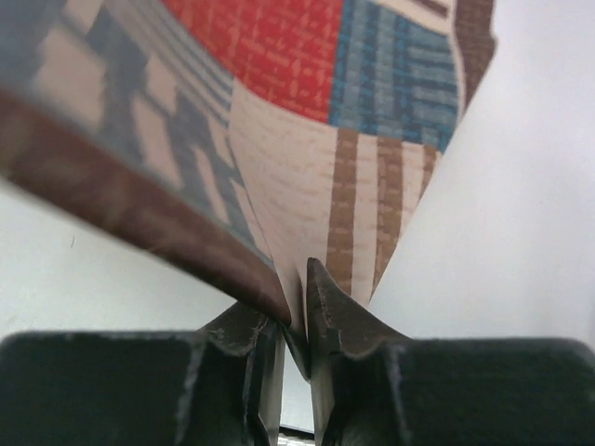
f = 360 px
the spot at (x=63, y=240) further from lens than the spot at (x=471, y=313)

nope

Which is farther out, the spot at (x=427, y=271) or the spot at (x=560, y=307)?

the spot at (x=560, y=307)

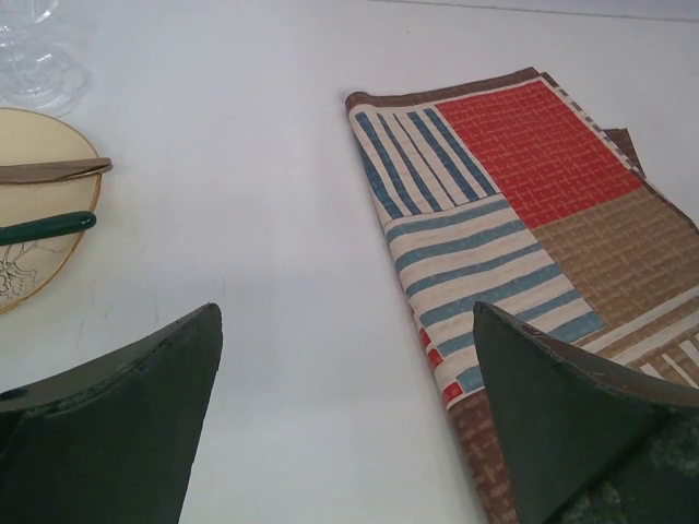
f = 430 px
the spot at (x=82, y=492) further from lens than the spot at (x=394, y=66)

nope

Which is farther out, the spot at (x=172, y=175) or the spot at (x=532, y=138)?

the spot at (x=532, y=138)

